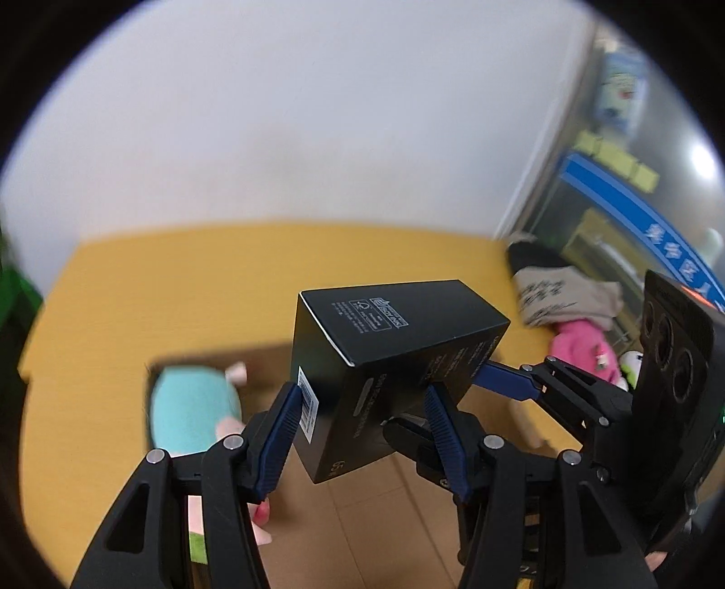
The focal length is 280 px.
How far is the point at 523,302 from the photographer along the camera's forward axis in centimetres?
59.5

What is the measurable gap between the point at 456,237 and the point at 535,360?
45.4cm

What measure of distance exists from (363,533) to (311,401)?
0.229 m

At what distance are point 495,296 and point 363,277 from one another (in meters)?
0.333

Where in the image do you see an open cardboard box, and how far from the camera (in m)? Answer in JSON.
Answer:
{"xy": [384, 512], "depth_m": 0.252}

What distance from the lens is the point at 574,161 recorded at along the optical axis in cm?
63.6

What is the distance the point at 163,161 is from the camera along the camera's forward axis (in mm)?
410

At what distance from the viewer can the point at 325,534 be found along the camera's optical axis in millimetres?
221

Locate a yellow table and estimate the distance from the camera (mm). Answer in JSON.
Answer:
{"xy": [181, 290], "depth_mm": 405}

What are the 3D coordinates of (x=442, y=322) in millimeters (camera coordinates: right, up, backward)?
(35, -4, -120)

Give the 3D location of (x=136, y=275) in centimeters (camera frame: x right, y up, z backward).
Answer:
(-43.4, 7.2, -39.7)

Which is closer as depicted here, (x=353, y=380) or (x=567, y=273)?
(x=353, y=380)

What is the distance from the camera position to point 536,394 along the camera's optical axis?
0.145 meters

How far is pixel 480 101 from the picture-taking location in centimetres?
52.8

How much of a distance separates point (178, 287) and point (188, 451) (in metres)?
0.341

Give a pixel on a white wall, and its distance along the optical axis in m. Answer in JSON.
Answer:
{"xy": [295, 136], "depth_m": 0.496}

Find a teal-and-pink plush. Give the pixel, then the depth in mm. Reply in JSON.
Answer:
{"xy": [195, 417], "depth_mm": 188}

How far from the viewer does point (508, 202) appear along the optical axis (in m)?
0.835

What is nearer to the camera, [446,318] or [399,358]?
[399,358]

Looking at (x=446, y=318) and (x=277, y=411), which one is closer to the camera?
(x=277, y=411)

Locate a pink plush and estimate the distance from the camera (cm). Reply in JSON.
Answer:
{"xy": [579, 345], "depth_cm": 46.1}

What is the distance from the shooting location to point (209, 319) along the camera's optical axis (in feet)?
1.253
